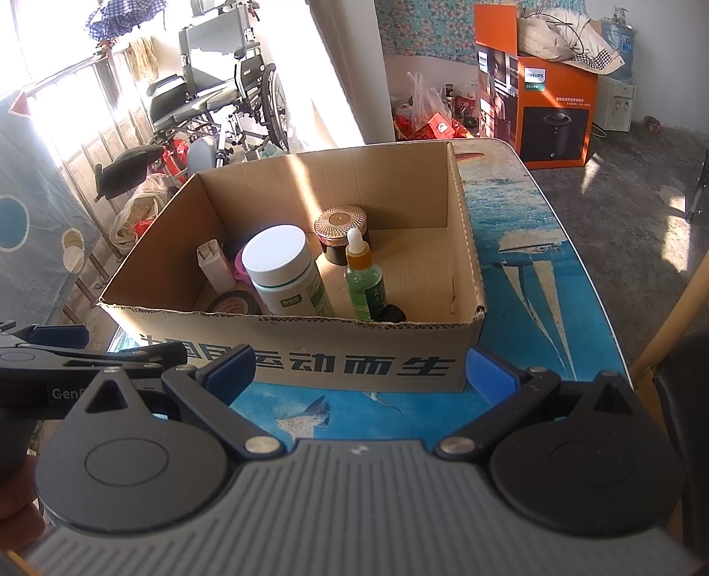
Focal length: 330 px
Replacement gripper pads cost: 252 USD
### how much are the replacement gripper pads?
252 USD

### I'd like to know the distance between the surface at column 367, row 50 and the blue printed table at pixel column 523, row 248.
Around 1.179m

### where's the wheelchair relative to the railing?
The wheelchair is next to the metal railing, by the bright window area.

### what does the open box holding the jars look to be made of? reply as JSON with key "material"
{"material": "cardboard"}

### quick q: the surface at column 367, row 50 farther from cam than the blue printed table at pixel column 523, row 248? Reply YES or NO.
YES

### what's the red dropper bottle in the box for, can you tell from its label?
The dropper bottle is green, not red, and its label isn't clear enough to tell what it's for.

